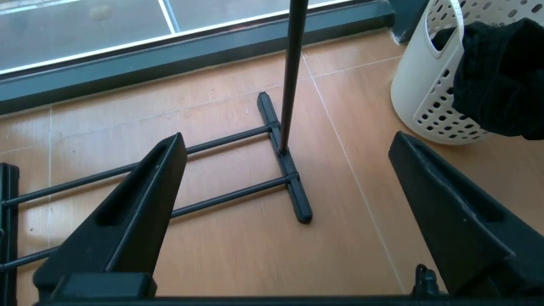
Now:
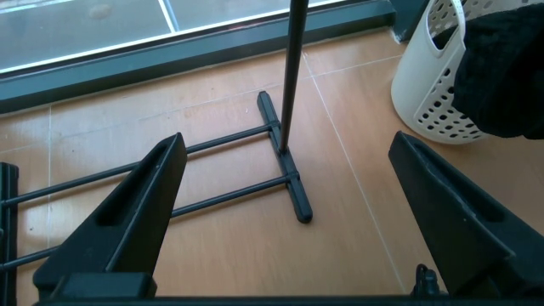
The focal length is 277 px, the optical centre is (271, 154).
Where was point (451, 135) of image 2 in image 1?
[451, 136]
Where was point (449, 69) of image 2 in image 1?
[448, 70]
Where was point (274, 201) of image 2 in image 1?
[274, 202]
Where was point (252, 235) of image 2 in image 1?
[253, 236]
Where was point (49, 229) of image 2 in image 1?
[50, 229]
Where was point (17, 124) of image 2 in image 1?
[18, 125]
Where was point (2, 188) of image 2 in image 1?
[3, 188]
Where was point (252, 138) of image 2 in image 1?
[252, 138]
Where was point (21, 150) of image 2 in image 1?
[22, 150]
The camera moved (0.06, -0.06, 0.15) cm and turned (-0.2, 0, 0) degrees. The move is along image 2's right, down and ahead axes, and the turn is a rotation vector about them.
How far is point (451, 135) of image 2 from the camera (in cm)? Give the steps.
In image 1: (451, 136)
Lens distortion: small
With the camera's turn undone = (451, 136) rotated by (0.2, 0, 0) degrees = (451, 135)
Shift in x = 451 - 451 = 0 px, too small to triangulate
Depth ≈ 48.2 cm
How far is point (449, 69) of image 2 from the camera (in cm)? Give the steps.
In image 1: (448, 70)
Lens distortion: small
With the camera's turn undone = (448, 70) rotated by (0.2, 0, 0) degrees = (448, 69)
Shift in x = 448 - 449 = -1 px, too small to triangulate
Depth ≈ 39.3 cm
